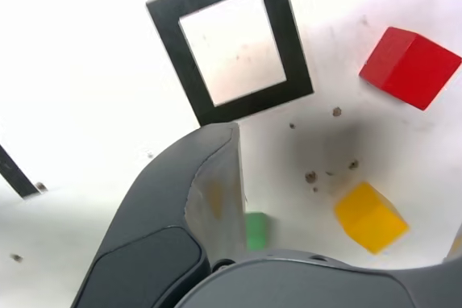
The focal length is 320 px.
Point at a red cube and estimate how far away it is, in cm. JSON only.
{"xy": [410, 65], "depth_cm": 20.5}
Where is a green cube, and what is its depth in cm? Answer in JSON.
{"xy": [257, 230], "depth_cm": 29.4}
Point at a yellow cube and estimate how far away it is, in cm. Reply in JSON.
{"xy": [371, 216], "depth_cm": 26.8}
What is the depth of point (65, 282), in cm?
35.3
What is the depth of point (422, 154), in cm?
28.3
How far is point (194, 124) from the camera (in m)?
0.27
